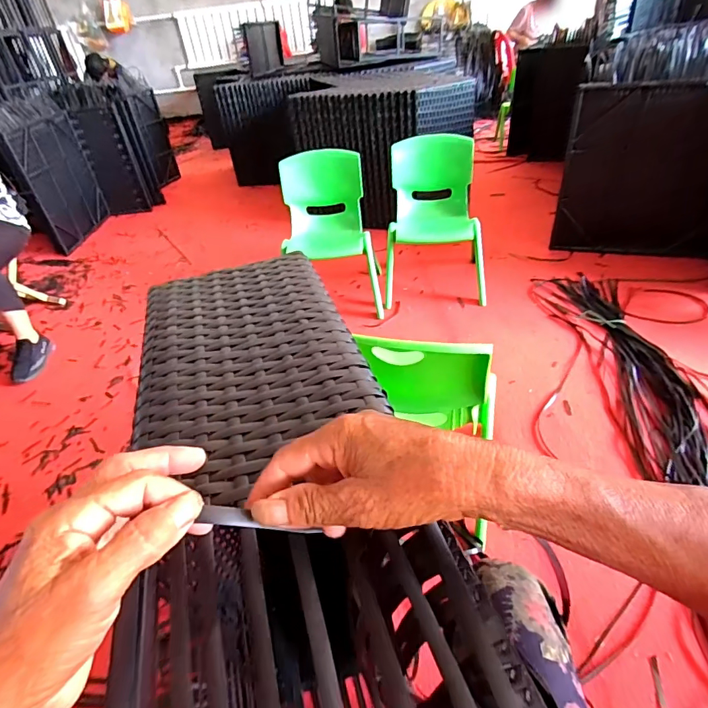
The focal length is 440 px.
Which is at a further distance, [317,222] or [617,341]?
[317,222]

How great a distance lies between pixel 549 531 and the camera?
0.20m

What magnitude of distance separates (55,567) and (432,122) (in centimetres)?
206.2

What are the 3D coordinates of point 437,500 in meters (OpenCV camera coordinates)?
(0.038, 0.066, 0.199)

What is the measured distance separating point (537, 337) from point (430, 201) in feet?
2.12

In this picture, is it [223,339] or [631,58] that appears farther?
[631,58]

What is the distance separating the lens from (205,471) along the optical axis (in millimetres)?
286

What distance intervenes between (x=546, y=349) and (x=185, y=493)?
1.32 metres

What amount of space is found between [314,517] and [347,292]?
5.389ft

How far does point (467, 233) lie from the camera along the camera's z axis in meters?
1.52

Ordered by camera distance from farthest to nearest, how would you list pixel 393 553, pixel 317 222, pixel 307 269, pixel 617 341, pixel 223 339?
pixel 317 222 > pixel 617 341 > pixel 307 269 > pixel 223 339 > pixel 393 553

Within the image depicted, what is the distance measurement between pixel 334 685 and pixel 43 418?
5.010ft

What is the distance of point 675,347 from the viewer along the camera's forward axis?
1.42 meters

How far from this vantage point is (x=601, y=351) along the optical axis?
4.367 ft

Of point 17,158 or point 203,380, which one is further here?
point 17,158

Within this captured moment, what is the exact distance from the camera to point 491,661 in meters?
0.20

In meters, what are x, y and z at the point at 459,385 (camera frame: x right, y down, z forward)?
(0.175, 0.052, 0.734)

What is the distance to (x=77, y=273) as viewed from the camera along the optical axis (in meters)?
2.19

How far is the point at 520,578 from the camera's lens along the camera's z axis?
1.678 ft

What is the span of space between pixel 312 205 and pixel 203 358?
135.1cm

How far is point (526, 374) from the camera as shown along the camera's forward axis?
1.26m

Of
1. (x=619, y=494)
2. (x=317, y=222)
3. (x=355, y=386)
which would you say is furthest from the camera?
(x=317, y=222)

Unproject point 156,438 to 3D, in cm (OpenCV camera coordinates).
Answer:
(-14.1, 6.0, 31.5)
